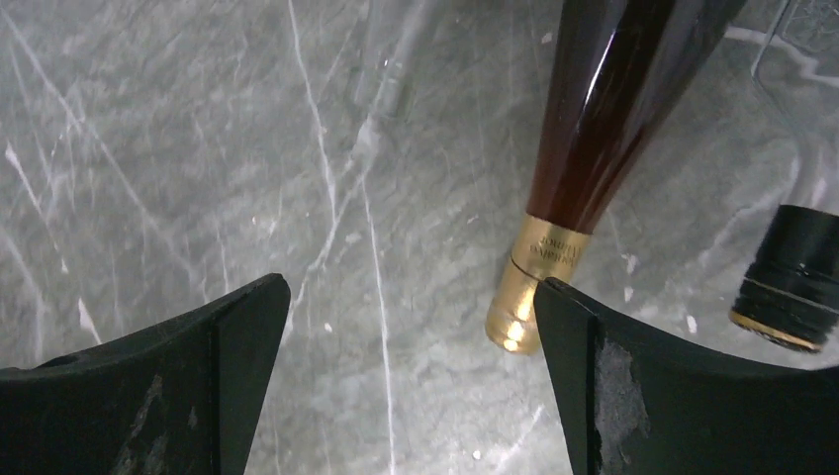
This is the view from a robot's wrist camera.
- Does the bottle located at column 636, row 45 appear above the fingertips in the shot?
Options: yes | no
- yes
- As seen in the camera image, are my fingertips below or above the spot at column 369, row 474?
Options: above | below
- above
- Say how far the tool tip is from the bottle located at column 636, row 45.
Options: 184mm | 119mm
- 119mm
